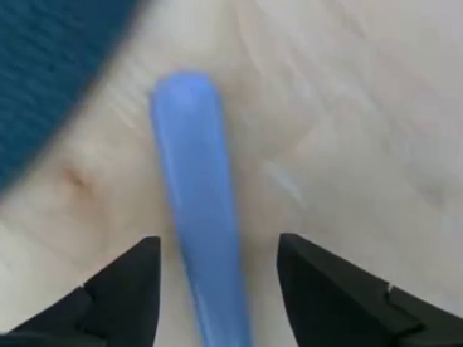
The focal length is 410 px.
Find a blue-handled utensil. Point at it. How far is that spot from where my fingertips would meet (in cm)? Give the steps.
Where the fingertips would meet: pixel (218, 249), depth: about 10.9 cm
Blue-handled utensil: pixel (203, 260), depth: about 10.9 cm
Ahead = object depth - fingertip depth = 10.9 - 10.9 = 0.0 cm
Right of the fingertips: about -0.4 cm
Down from the fingertips: about 0.3 cm
Straight-line distance = sqrt(ahead^2 + right^2 + down^2) = sqrt(0.0^2 + (-0.4)^2 + 0.3^2) = 0.5 cm
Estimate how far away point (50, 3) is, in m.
0.110
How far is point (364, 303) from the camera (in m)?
0.067
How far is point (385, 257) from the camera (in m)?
0.110
